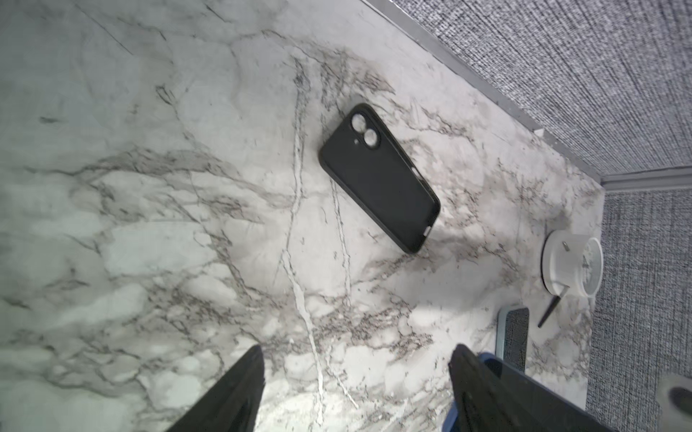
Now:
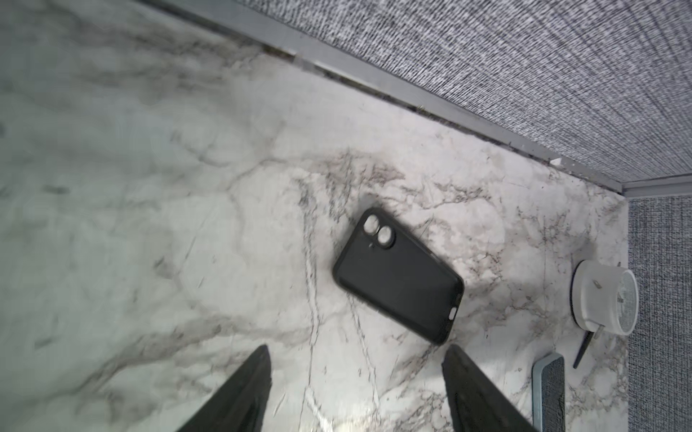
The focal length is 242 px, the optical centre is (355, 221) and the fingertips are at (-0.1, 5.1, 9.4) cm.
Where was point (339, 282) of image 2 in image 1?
[324, 165]
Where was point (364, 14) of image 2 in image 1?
out of view
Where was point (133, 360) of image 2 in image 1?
[127, 166]
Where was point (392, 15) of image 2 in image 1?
out of view
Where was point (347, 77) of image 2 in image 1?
out of view
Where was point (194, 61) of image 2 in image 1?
out of view
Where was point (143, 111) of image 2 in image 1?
out of view
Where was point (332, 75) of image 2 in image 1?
out of view
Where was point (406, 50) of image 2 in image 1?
out of view
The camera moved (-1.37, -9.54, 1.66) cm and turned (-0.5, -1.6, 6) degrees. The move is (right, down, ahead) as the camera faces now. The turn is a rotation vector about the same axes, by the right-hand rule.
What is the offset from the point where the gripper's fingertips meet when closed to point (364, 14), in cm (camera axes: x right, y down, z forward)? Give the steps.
Same point in image 1: out of view, so can't triangulate
Depth ≈ 19.8 cm
Right of the camera ≈ 0.8 cm
Down from the camera ≈ -15.9 cm
Offset = (right, down, depth) - fingertips = (0.8, -15.9, 19.8) - (-0.1, 5.1, 9.4) = (0.9, -21.0, 10.4) cm
Between the fingers? no
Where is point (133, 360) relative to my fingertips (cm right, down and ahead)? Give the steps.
Same point in image 1: (127, 166)
Lens distortion: small, but non-square pixels can throw off triangulation
Depth ≈ 14.1 cm
Right of the camera ≈ -13.0 cm
Down from the camera ≈ 7.6 cm
Offset = (right, down, depth) - fingertips = (-13.0, 7.6, 14.1) - (-0.1, 5.1, 9.4) = (-12.9, 2.5, 4.7) cm
Between the fingers? no
